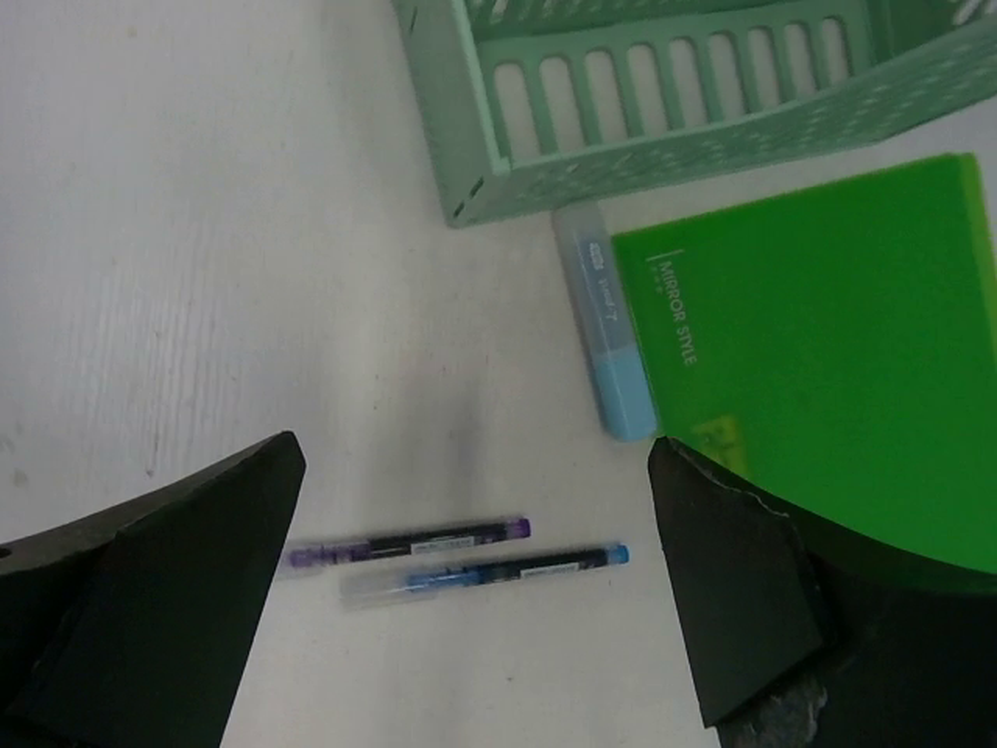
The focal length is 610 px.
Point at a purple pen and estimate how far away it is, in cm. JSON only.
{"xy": [408, 546], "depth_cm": 28.0}
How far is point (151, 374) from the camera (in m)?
0.26
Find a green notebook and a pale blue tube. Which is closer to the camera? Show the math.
Green notebook: at (841, 343), depth ≈ 33.9 cm
Pale blue tube: at (608, 320), depth ≈ 29.3 cm
Depths: 29.3 < 33.9
Closer: pale blue tube
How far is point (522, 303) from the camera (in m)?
0.30
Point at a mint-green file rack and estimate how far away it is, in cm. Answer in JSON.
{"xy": [686, 78], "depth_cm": 31.3}
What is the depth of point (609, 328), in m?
0.29
